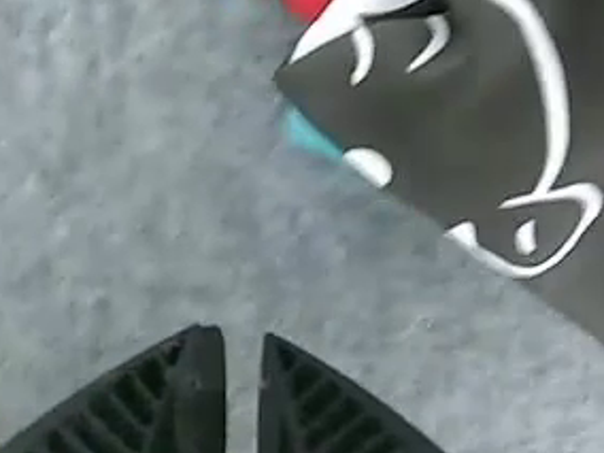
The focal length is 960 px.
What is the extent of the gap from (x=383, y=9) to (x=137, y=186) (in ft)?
0.251

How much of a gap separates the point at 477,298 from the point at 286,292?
49mm

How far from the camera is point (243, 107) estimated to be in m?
0.219

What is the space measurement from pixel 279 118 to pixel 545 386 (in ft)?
0.322

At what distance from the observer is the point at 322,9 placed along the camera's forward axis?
0.648 feet

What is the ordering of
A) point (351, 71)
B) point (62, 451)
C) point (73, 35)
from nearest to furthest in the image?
1. point (62, 451)
2. point (351, 71)
3. point (73, 35)

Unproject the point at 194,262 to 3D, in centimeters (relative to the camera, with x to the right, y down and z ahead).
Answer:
(-2.5, 0.8, 22.2)

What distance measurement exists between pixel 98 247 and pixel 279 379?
0.353ft

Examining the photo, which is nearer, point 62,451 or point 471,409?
point 62,451

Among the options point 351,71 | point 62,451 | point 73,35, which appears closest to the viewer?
point 62,451

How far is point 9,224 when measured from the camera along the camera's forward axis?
0.709 ft

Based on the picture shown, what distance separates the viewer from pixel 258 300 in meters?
0.226

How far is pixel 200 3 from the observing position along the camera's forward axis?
21.2cm

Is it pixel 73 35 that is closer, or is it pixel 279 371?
pixel 279 371

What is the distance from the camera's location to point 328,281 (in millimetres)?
230

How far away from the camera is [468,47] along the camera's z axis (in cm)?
16.2

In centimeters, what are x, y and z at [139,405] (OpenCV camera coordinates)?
(-2.0, 2.2, 11.7)

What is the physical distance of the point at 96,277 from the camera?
0.219 meters

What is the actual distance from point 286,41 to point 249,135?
0.075ft

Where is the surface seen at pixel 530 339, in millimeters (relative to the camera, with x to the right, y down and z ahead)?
(58, 29, 244)

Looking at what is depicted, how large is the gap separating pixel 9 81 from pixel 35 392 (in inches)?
2.89

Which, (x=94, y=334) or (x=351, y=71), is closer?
(x=351, y=71)

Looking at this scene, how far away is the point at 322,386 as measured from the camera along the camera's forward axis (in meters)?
0.120
